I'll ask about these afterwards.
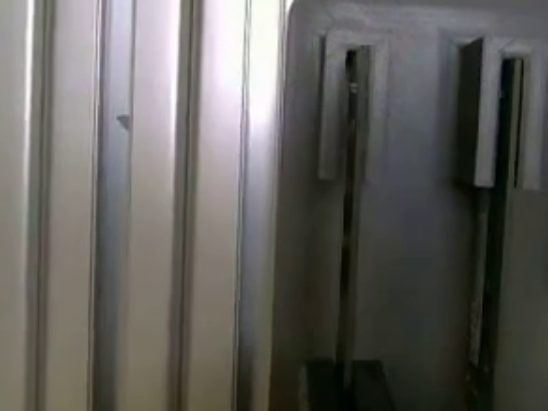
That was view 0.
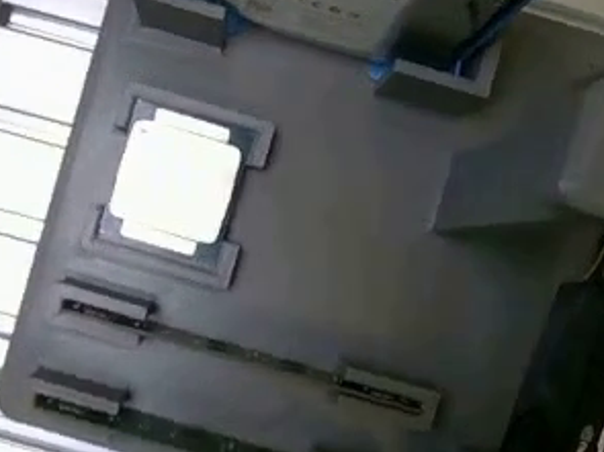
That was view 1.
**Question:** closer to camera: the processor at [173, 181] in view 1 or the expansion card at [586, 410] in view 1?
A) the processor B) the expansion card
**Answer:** B) the expansion card

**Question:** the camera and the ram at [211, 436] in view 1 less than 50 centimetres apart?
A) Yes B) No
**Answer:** A) Yes

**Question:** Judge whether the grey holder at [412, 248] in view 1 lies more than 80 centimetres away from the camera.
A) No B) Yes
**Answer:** A) No

